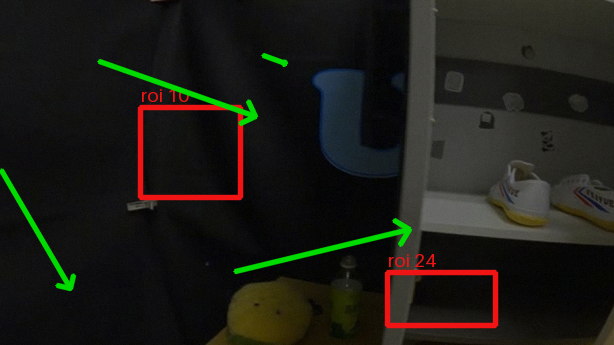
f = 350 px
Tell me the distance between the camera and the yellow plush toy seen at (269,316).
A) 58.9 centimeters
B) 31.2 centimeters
A) 58.9 centimeters
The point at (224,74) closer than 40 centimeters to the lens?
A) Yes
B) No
B) No
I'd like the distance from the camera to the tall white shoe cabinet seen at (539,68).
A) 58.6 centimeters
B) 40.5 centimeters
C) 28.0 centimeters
A) 58.6 centimeters
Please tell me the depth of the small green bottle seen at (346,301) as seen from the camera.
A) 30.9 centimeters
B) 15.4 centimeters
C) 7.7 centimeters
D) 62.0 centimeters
D) 62.0 centimeters
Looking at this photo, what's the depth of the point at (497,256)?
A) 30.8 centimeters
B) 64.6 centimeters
B) 64.6 centimeters
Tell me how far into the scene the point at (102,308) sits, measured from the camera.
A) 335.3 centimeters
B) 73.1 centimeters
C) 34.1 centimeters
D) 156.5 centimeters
B) 73.1 centimeters
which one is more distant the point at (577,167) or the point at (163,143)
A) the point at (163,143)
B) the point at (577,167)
A) the point at (163,143)
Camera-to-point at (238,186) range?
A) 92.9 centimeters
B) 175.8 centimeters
A) 92.9 centimeters
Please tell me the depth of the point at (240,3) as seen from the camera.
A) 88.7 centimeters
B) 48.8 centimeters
A) 88.7 centimeters
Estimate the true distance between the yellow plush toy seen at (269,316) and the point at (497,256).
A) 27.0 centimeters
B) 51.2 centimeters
B) 51.2 centimeters
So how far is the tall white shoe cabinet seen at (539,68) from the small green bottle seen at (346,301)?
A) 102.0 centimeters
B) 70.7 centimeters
B) 70.7 centimeters
